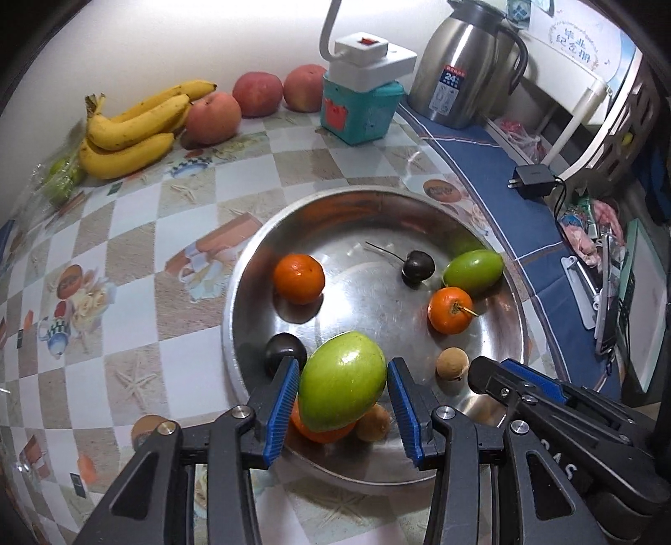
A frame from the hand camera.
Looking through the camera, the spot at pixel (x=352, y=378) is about 108mm away.
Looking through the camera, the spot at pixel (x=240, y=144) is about 261mm away.
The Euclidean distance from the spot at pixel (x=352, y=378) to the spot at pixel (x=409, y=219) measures 168mm.
